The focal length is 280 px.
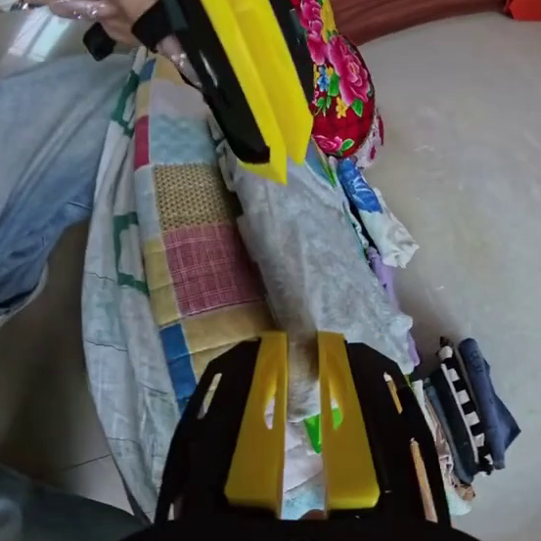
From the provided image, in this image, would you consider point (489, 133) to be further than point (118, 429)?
Yes

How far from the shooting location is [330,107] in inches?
42.04

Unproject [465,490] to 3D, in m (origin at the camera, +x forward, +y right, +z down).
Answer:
(0.637, 0.735, 0.792)

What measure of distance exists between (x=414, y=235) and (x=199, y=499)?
1.570 metres

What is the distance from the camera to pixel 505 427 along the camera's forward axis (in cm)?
74.1

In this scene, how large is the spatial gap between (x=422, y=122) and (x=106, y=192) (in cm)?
172.3

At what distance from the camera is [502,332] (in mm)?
1071

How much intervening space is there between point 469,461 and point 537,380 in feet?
2.396

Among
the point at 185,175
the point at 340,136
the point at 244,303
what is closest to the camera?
the point at 244,303

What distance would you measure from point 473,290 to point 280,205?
1.349 metres

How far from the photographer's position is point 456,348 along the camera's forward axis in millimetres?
889

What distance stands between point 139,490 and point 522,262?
1713mm

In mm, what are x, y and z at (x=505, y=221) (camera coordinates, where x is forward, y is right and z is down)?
(1139, 1207, -336)

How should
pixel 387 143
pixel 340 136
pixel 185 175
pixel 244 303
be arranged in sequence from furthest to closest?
pixel 387 143
pixel 340 136
pixel 185 175
pixel 244 303

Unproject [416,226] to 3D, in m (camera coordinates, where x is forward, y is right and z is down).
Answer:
(1.384, 0.776, -0.271)

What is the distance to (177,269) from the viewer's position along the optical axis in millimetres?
278

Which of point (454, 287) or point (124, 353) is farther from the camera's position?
point (454, 287)

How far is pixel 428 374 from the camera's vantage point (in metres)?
0.882

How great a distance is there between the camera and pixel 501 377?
1029mm

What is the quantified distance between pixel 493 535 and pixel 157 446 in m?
2.085

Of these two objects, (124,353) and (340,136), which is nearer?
(124,353)

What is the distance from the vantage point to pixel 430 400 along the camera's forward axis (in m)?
0.835

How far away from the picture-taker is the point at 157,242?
0.287m
